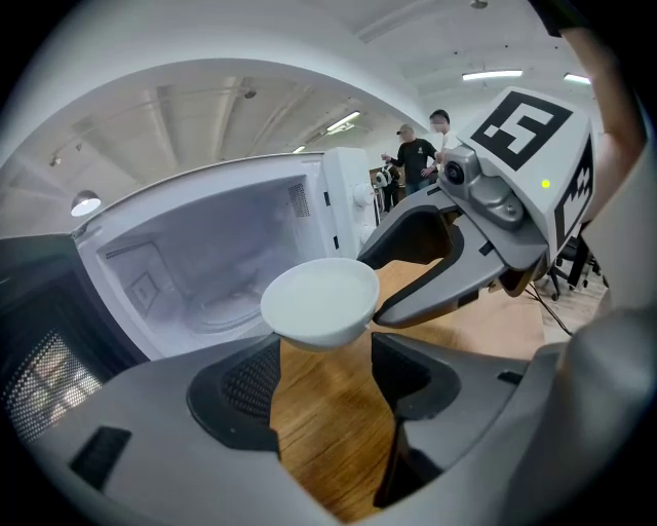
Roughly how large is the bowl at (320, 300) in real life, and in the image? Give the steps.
True size: about 8.6 cm
Edges: (261, 303), (377, 303)
Apparent size = 377 - 261 = 116 px
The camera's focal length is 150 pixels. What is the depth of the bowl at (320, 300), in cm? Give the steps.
Distance from the camera = focal length * true size / apparent size = 150 * 8.6 / 116 = 11.1 cm
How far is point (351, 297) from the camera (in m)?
0.12
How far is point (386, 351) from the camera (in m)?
0.07
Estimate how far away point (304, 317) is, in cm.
10.4
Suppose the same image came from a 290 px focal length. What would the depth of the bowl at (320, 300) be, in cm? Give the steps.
Distance from the camera = focal length * true size / apparent size = 290 * 8.6 / 116 = 21.5 cm
